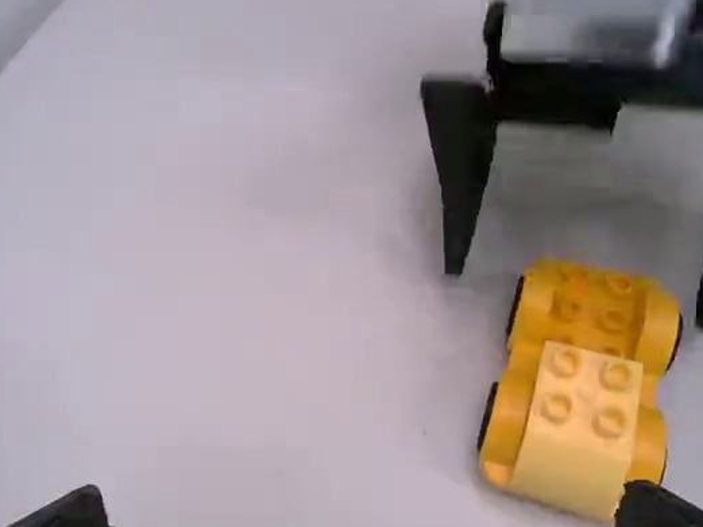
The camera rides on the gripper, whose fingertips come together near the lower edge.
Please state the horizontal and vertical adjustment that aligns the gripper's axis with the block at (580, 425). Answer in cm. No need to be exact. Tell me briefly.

Go 7 centimetres right and 3 centimetres down.

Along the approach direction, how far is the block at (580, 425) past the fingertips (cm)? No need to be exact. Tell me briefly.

About 6 centimetres along the axis.

